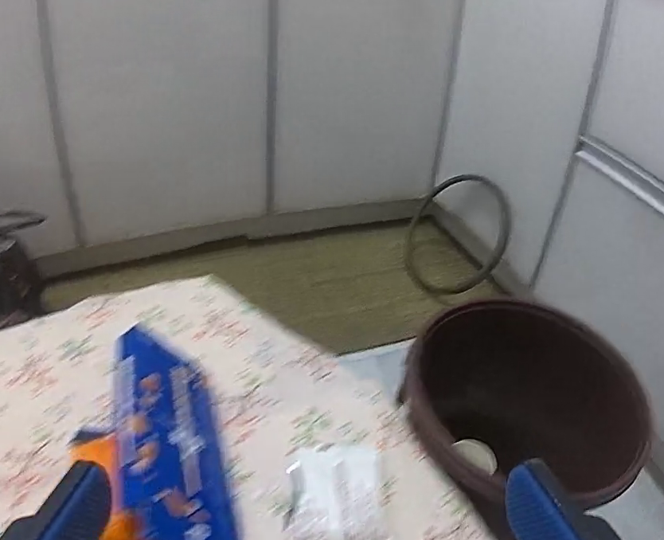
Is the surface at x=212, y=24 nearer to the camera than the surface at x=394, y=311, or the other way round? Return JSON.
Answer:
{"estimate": "surface at x=212, y=24"}
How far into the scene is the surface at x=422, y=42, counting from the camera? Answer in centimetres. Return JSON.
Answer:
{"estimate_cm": 92.2}
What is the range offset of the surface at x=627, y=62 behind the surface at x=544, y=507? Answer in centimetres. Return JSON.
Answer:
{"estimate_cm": 49.3}
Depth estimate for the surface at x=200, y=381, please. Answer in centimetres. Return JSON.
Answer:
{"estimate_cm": 38.2}
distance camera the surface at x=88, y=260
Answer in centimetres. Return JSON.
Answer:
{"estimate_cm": 91.0}
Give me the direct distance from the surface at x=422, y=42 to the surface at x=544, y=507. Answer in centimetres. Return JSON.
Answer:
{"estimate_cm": 99.4}
